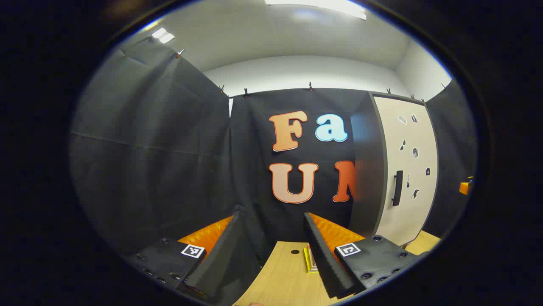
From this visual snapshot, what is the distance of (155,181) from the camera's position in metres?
0.38

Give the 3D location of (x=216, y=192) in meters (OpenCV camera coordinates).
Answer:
(-0.324, 0.261, 0.754)

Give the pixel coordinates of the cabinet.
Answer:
[409, 170]

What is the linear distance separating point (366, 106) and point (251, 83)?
1174 millimetres

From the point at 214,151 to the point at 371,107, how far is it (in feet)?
2.88

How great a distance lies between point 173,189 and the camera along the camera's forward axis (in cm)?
45.9

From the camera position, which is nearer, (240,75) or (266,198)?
(266,198)

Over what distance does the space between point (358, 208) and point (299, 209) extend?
0.41m

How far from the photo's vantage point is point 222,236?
0.309 feet

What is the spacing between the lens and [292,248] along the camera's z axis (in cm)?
70.2

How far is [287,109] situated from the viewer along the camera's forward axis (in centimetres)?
100.3

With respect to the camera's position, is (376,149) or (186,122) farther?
(186,122)

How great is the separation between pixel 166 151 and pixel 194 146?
186mm

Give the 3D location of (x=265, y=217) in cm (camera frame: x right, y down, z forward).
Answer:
(-3.6, 54.6, 93.2)

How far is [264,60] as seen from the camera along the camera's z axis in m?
1.27

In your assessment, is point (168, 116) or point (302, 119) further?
point (302, 119)

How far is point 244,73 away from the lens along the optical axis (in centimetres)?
128.8

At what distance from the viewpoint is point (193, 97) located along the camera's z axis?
61.3 centimetres
